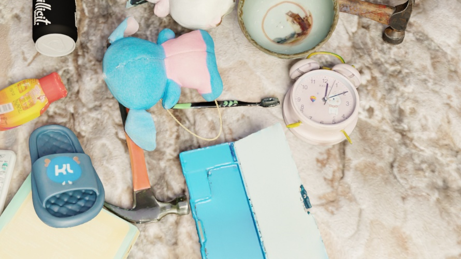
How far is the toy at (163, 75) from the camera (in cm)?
76.1
